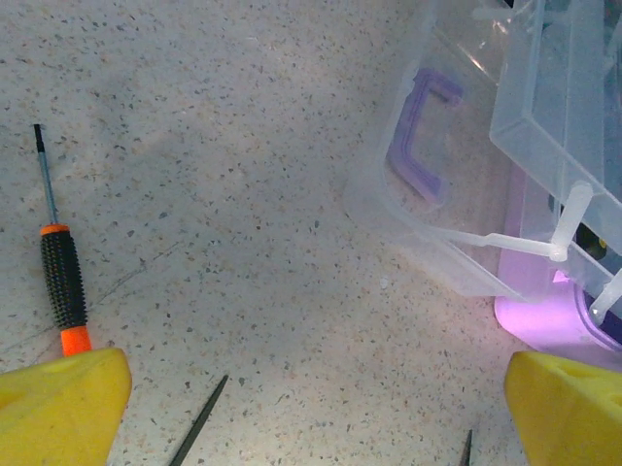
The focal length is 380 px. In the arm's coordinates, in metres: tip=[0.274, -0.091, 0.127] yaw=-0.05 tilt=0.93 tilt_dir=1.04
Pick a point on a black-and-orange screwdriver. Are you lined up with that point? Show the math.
Black-and-orange screwdriver: at (61, 266)
Spot straight below the gripper: (193, 363)
Gap right in the picture ≈ -0.063 m
Gap up in the picture ≈ 0.039 m
Picture right, in the arm's axes = (cos(yaw), sin(yaw)) = (cos(-0.05), sin(-0.05)) = (0.999, -0.050)
Picture up, in the arm's axes = (-sin(yaw), cos(yaw)) = (0.050, 0.999)
Move = gap right * picture right + gap up * picture up = -0.063 * (0.999, -0.050) + 0.039 * (0.050, 0.999) = (-0.061, 0.042) m
Target = tip + move = (0.274, -0.091) + (-0.061, 0.042) = (0.213, -0.049) m
Distance to move = sqrt((-0.061)^2 + 0.042^2) = 0.074 m
Lined up (within 0.02 m)? 0.074 >= 0.02, so no
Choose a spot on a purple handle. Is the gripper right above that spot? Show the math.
Purple handle: at (429, 184)
Spot straight below the gripper: (193, 363)
Gap right in the picture ≈ 0.166 m
Gap up in the picture ≈ 0.133 m
Picture right, in the arm's axes = (cos(yaw), sin(yaw)) = (cos(-0.05), sin(-0.05)) = (0.999, -0.050)
Picture up, in the arm's axes = (-sin(yaw), cos(yaw)) = (0.050, 0.999)
Move = gap right * picture right + gap up * picture up = 0.166 * (0.999, -0.050) + 0.133 * (0.050, 0.999) = (0.172, 0.125) m
Target = tip + move = (0.274, -0.091) + (0.172, 0.125) = (0.446, 0.034) m
Distance to move = sqrt(0.172^2 + 0.125^2) = 0.213 m
Lined up (within 0.02 m)? 0.213 >= 0.02, so no
